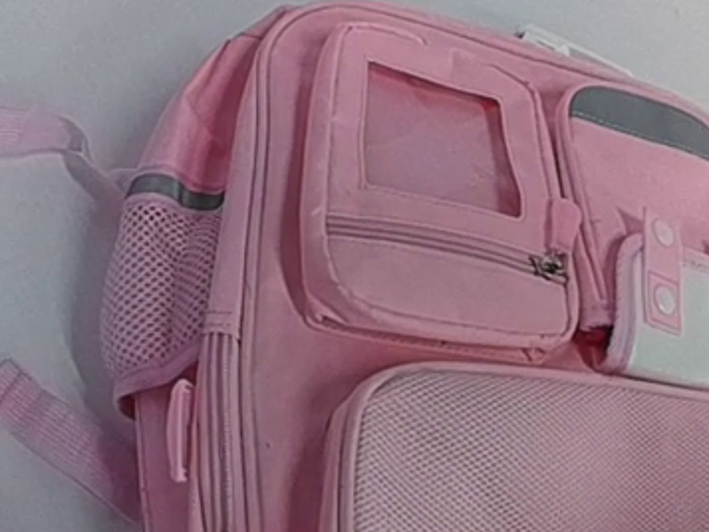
16 centimetres: is the surface at (519, 141) farther than that from the camera?
Answer:
Yes.
how far between the surface at (519, 141) and the surface at (22, 455)
Answer:
26.3 centimetres.
I want to know how far the surface at (612, 493) is from the camera.
Answer:
22.0 centimetres.
whether the surface at (306, 26) is farther from the viewer than the surface at (330, 211)
Answer:
Yes.
